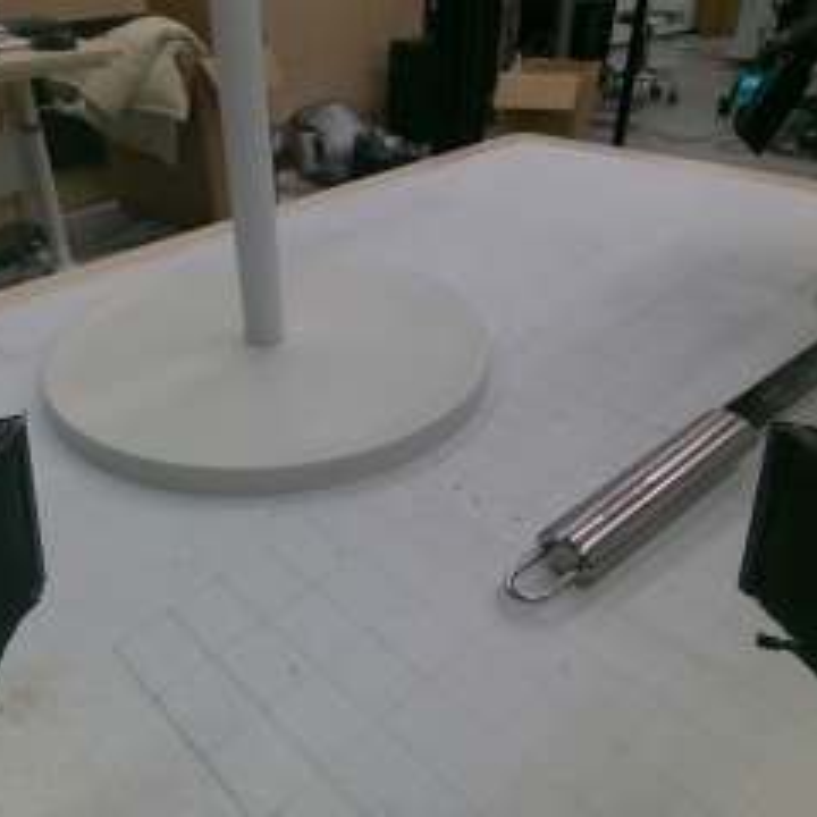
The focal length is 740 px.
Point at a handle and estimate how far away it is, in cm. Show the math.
Location: (614, 519)
Opposite edges: (611, 480), (649, 533)
Span in the image = sqrt((649 - 611)^2 + (533 - 480)^2) = 65 px
Actual span ≈ 2.1 cm
Depth = focal length * actual span / span in the image = 740 * 2.1 / 65 = 23.9 cm
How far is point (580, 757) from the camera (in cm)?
18.4
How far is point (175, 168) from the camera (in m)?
2.254
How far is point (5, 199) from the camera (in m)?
2.288
